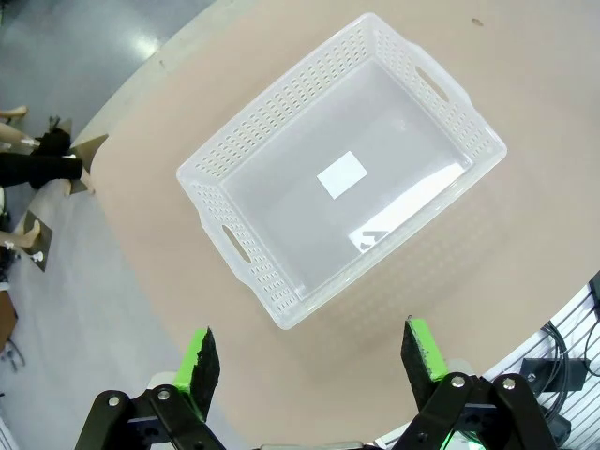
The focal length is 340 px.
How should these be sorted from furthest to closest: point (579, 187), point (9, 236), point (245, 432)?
point (9, 236), point (245, 432), point (579, 187)

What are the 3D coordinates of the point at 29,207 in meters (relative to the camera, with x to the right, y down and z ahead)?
(-1.726, -0.142, 1.681)

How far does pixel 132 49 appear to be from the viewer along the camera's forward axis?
59.12 inches

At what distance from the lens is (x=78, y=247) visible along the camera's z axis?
153.7 cm

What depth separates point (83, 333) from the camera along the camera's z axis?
152.8cm

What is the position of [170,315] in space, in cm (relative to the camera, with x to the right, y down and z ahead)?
(-18.4, 12.1, 44.8)

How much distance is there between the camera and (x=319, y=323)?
39.6 centimetres

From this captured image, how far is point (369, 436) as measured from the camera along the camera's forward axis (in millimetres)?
376

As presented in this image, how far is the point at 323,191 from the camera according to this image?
398 millimetres

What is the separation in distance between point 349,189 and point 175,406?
0.34 metres

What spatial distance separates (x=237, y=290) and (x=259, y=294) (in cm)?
9.6

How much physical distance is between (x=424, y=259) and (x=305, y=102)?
23.0 cm

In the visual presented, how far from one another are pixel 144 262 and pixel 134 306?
115.5cm

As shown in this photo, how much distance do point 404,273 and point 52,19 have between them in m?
3.02

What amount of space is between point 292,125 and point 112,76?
65.40 inches

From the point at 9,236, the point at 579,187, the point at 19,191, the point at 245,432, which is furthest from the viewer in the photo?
the point at 19,191

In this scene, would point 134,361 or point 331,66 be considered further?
point 134,361

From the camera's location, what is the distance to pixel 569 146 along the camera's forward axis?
0.32 meters

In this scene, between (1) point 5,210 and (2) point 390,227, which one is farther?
(1) point 5,210

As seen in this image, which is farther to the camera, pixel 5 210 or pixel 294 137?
pixel 5 210

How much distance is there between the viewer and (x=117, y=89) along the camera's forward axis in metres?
1.51

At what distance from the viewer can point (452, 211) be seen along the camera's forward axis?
1.184 feet

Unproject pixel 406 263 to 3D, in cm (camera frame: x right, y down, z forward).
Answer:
(12.1, 3.9, 37.3)
